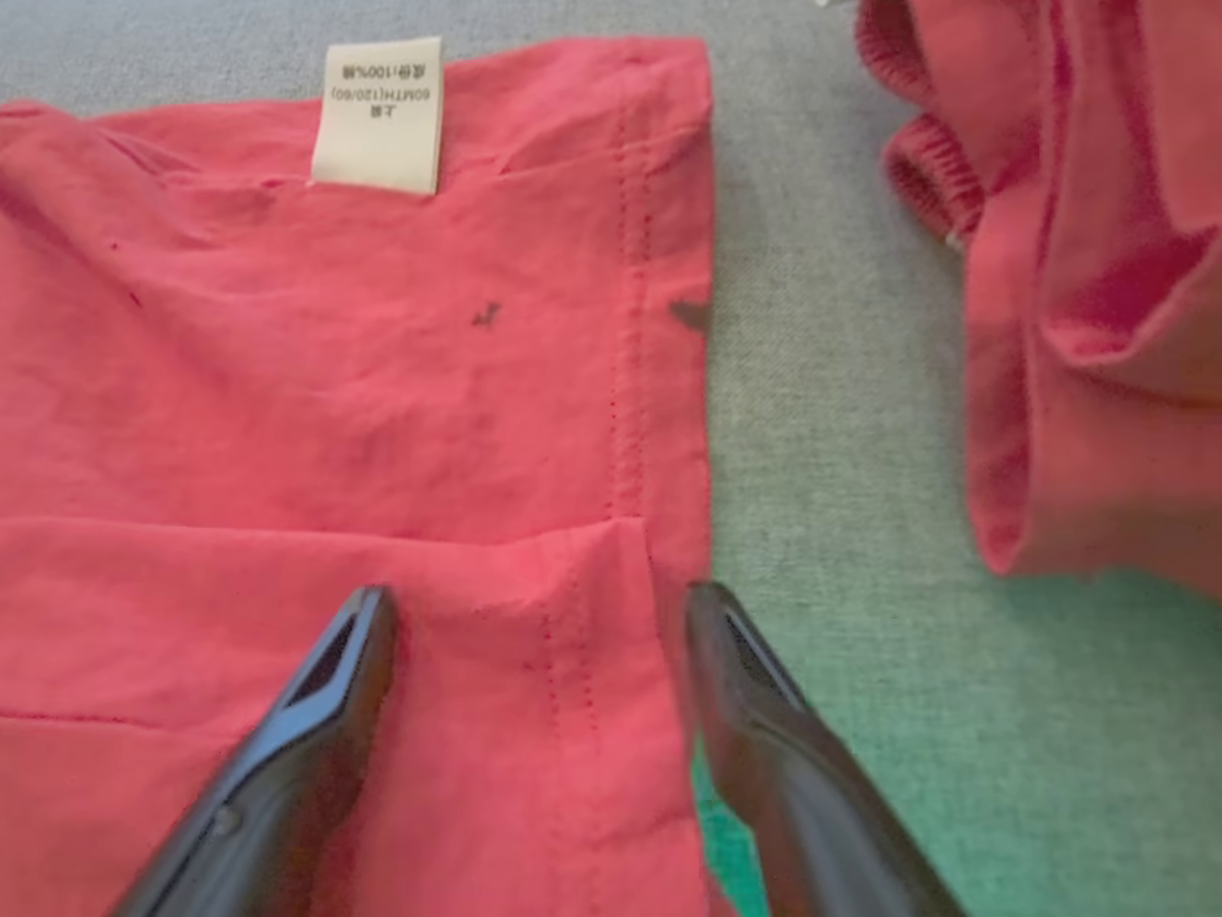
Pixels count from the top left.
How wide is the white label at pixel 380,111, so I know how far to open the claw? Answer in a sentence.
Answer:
The span of the white label at pixel 380,111 from edge to edge is 1.0 inches.
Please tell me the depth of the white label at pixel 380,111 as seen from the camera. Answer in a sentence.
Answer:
From where the picture was taken, the white label at pixel 380,111 is about 6.0 inches away.
